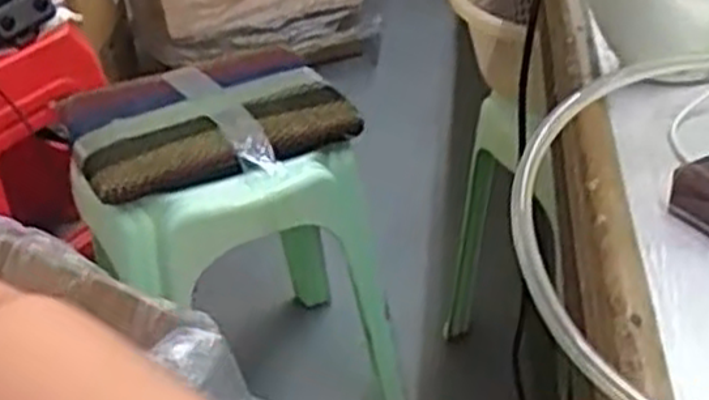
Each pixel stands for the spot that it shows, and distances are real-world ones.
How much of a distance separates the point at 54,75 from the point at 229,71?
0.915 feet

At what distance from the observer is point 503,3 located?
3.940ft

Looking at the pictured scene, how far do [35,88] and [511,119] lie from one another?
636 millimetres

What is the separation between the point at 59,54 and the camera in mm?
1315

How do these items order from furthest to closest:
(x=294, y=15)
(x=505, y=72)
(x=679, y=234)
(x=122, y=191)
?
(x=294, y=15)
(x=505, y=72)
(x=122, y=191)
(x=679, y=234)

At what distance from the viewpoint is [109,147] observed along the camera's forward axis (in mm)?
1063

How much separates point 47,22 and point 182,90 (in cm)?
30.7

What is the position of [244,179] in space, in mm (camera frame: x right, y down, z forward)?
(-117, -22, 1008)

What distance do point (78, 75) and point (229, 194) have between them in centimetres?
43.4

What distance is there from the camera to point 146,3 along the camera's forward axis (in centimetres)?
213.1

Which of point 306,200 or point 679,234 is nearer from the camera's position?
point 679,234

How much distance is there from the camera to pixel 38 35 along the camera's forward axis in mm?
1305

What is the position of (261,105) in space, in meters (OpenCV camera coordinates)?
(-0.106, -0.108, 1.074)

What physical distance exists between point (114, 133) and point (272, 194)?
22.2 cm

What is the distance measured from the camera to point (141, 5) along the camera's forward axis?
7.013 ft

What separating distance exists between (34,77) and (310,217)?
0.517 m

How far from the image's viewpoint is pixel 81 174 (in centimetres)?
104.8

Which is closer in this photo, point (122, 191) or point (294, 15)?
point (122, 191)

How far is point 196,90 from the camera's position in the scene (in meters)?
1.124

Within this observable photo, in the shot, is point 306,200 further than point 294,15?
No

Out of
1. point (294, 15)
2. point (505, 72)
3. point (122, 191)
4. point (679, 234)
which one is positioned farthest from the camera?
point (294, 15)

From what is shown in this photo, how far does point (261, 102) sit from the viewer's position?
1.077 m

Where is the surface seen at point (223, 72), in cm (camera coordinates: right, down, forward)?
(-16.1, -15.7, 115.9)
